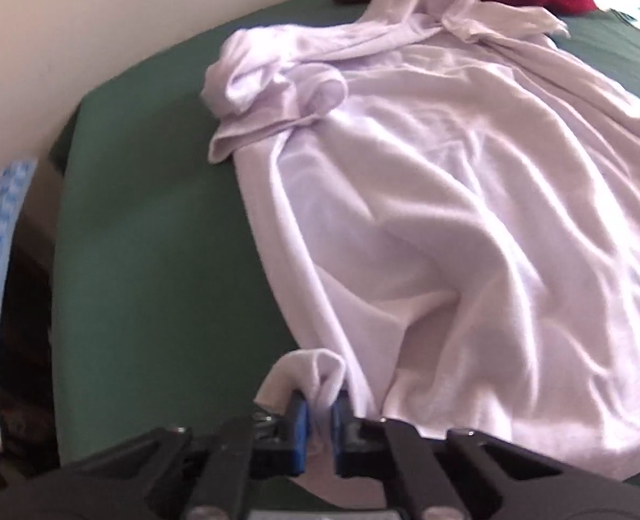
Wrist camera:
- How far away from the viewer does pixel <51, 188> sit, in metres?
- 0.621 metres.
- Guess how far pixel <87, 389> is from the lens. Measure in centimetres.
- 20.6 centimetres.
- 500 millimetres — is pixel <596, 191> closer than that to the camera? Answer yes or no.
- Yes.
